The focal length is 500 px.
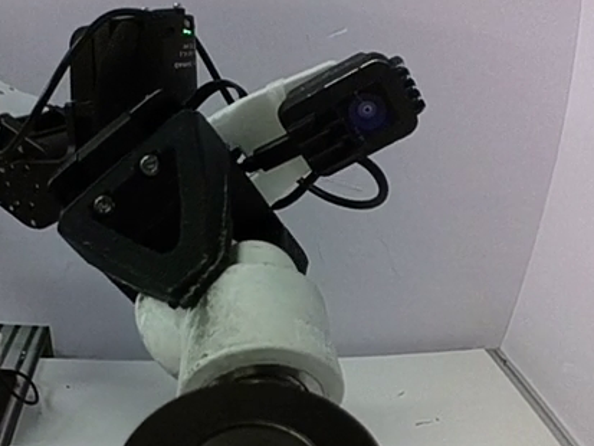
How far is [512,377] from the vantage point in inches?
28.73

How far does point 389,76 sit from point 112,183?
0.109 meters

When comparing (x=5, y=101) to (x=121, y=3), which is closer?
(x=5, y=101)

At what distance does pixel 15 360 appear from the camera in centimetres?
58.5

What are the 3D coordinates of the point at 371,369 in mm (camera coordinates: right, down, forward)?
(113, 214, 708)

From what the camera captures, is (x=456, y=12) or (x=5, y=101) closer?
(x=5, y=101)

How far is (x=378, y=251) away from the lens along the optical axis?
0.699 m

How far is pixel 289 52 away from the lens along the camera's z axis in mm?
576

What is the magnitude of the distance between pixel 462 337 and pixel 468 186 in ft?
0.873

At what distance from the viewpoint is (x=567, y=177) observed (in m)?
0.684

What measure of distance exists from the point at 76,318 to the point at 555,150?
76.5 centimetres

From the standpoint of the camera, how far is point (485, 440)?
0.576 m

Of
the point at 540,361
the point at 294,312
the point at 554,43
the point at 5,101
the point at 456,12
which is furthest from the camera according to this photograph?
the point at 540,361

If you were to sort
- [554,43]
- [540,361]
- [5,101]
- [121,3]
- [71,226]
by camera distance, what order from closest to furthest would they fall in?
1. [71,226]
2. [5,101]
3. [121,3]
4. [554,43]
5. [540,361]

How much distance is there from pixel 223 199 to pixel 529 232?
0.728 m

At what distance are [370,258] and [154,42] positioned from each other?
516 mm

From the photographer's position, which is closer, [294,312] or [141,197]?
[294,312]

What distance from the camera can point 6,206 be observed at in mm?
273

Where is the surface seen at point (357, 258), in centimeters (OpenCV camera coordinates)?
(8.5, 4.9, 69.6)

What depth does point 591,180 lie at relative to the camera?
0.630 m

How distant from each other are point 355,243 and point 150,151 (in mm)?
543

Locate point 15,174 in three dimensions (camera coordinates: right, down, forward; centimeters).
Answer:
(-16.8, -3.2, 26.4)

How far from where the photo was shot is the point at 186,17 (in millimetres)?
248
